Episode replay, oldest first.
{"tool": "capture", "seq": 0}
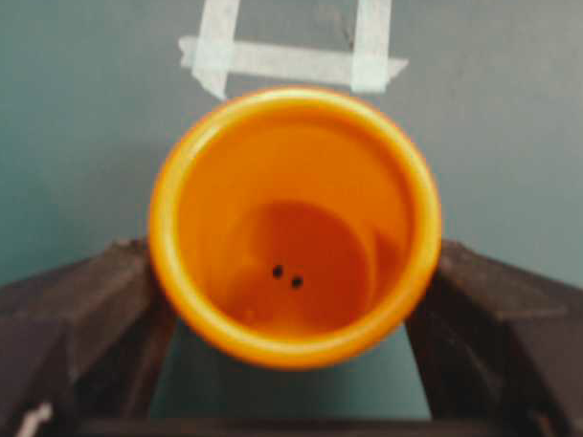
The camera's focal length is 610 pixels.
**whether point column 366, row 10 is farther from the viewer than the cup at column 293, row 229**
yes

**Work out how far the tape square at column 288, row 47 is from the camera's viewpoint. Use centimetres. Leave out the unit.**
20.7

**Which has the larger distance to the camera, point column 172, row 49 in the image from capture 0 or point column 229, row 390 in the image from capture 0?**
point column 172, row 49 in the image from capture 0

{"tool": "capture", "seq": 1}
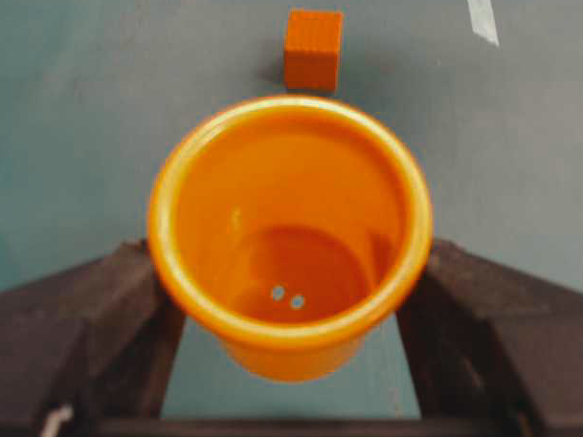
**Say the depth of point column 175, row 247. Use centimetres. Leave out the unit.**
11.4

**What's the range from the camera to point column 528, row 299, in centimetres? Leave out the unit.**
9.1

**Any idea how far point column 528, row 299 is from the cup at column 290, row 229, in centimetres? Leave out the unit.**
7.6

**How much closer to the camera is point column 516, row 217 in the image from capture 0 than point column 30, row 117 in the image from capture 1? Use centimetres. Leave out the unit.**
9.3

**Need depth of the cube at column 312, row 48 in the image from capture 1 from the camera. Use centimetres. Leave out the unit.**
26.3

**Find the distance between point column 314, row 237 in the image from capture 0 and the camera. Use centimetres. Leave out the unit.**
17.1

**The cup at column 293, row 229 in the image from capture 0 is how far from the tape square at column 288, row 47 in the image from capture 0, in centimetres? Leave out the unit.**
7.1

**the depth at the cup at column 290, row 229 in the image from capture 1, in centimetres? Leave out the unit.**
15.7

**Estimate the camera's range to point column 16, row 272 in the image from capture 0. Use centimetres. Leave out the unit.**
17.3

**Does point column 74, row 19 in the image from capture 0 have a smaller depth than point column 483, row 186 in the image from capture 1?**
yes

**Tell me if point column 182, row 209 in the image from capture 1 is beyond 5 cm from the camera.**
yes

